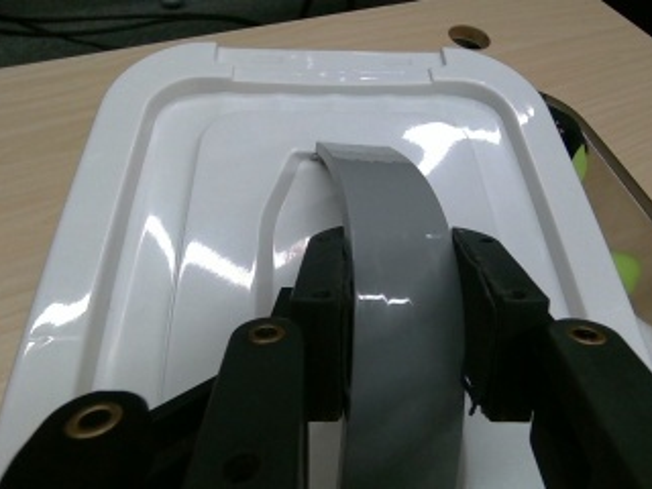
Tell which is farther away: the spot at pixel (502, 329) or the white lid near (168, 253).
the white lid near (168, 253)
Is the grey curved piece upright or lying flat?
Upright
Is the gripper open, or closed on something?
The gripper is closed on a curved grey band.
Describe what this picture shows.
Black gripper jaws hold a curved, shiny grey band over a glossy white lid, with a light wooden table around it.
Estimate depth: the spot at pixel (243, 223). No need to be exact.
15 cm
